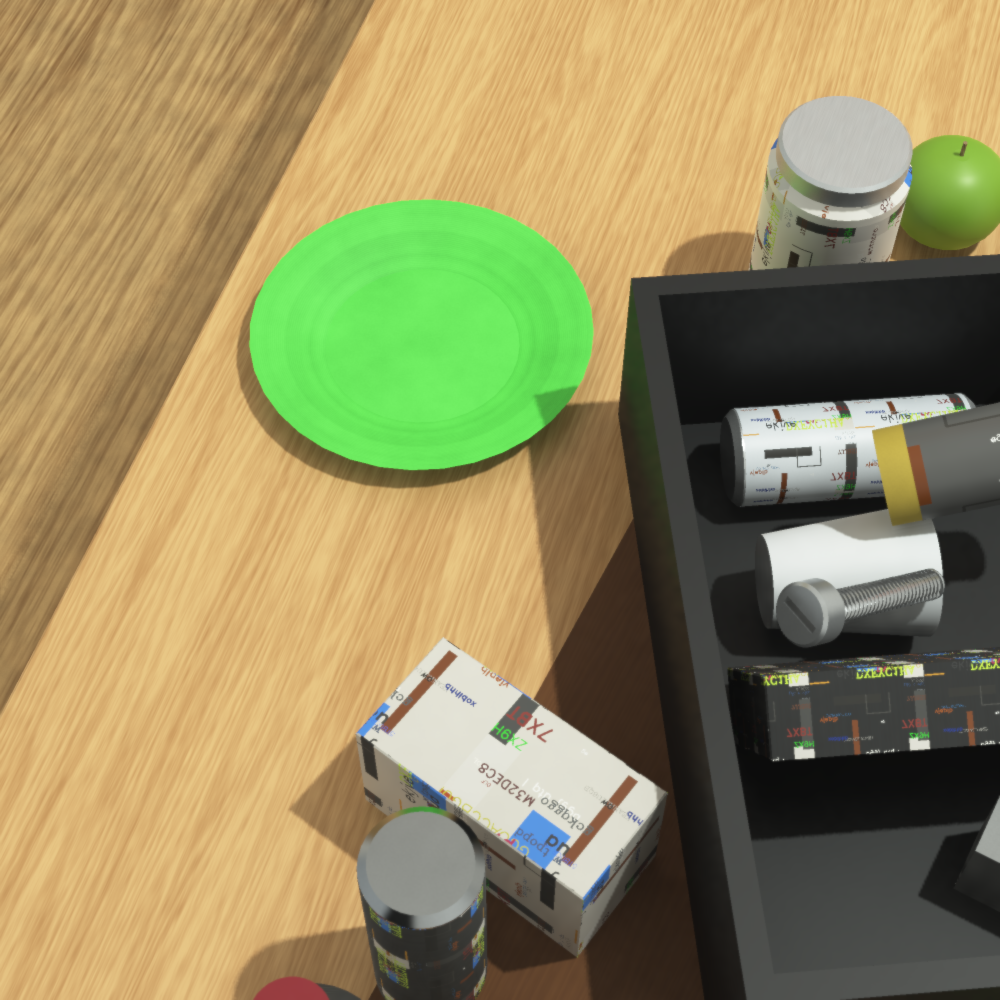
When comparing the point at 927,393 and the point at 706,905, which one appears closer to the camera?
the point at 706,905

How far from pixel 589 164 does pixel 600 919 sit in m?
0.499

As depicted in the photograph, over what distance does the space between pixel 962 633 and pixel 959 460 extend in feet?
0.399

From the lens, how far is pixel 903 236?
3.588ft

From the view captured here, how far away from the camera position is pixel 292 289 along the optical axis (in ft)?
3.452

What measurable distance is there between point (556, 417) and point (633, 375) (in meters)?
0.093

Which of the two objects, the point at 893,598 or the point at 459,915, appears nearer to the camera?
the point at 459,915

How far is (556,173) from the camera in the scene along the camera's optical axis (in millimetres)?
1122

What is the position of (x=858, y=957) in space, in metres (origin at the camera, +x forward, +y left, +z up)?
(0.843, -0.170, -0.216)

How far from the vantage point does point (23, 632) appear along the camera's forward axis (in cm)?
193.0

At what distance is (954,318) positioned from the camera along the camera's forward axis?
95.0 cm

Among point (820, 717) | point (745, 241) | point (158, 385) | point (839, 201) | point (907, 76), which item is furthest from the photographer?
point (158, 385)

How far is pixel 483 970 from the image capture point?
0.817 metres

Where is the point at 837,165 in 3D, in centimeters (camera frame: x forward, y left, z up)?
(95.0, -18.0, 17.8)

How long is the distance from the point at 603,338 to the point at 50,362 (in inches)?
48.69

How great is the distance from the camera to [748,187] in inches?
43.93

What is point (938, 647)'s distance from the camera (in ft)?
3.063
